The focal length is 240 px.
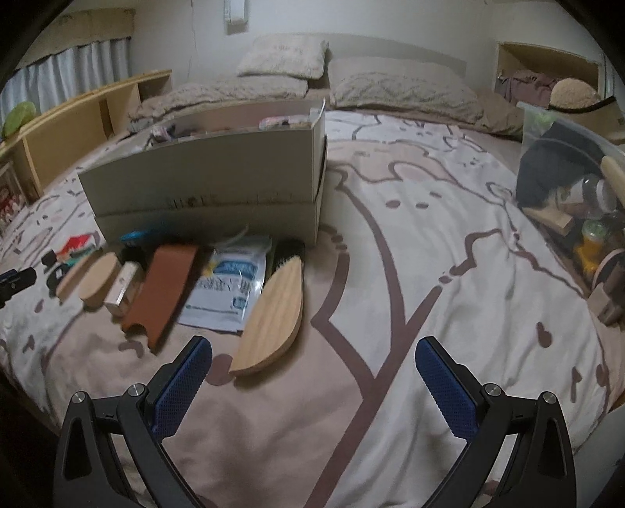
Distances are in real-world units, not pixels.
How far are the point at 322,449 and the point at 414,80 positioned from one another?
3.725 ft

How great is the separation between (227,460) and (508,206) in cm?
49.0

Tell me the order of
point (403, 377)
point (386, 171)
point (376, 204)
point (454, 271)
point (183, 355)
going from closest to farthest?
point (183, 355), point (403, 377), point (454, 271), point (376, 204), point (386, 171)

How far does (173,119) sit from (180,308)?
0.410 m

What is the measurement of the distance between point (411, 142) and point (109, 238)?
0.653m

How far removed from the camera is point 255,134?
6.37 inches

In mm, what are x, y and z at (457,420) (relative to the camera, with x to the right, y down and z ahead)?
(51, 54, 62)

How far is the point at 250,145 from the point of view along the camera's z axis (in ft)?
0.553

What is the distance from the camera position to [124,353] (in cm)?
14.0

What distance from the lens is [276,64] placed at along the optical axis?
0.751 metres

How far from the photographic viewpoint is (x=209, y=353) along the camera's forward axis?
10.4 cm

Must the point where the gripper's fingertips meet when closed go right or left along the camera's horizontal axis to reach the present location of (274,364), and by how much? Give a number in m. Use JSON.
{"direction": "left", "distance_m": 0.027}

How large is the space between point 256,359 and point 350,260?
0.416 feet

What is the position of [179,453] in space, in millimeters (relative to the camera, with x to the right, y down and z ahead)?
(-83, 113, 98)

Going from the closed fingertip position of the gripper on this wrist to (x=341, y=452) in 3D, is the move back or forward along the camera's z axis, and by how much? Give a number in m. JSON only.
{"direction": "back", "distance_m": 0.024}

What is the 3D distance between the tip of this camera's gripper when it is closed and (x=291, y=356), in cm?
3.3

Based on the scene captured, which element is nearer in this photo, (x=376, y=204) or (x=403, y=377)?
(x=403, y=377)

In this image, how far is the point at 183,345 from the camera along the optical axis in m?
0.153

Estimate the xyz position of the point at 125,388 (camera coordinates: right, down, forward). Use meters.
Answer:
(-0.141, 0.089, 0.122)

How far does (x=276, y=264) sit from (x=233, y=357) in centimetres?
8.8

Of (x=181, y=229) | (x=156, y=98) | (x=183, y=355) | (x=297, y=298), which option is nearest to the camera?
(x=183, y=355)

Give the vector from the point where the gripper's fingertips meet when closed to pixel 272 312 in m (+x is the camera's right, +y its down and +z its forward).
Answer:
(-0.029, -0.008, 0.025)

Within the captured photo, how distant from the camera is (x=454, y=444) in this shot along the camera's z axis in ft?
0.321

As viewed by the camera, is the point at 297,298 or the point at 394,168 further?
the point at 394,168

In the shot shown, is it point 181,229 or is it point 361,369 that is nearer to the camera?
point 361,369

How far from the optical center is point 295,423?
11.9 centimetres

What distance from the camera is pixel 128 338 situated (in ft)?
0.493
